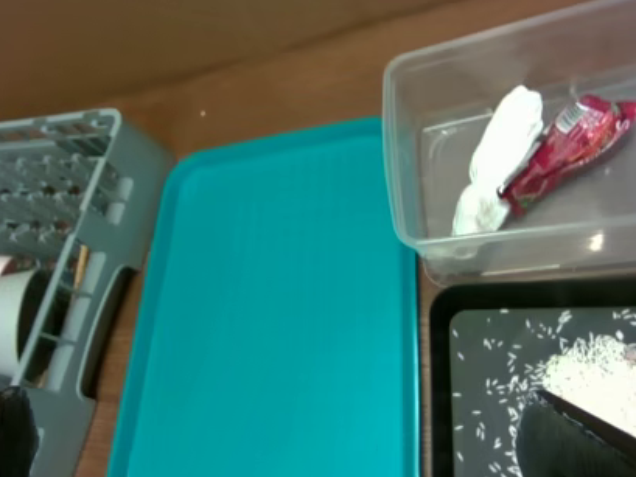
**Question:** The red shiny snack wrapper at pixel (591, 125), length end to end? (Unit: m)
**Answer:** It's 0.134 metres long.

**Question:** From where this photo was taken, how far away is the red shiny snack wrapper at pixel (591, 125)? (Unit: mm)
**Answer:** Roughly 433 millimetres.

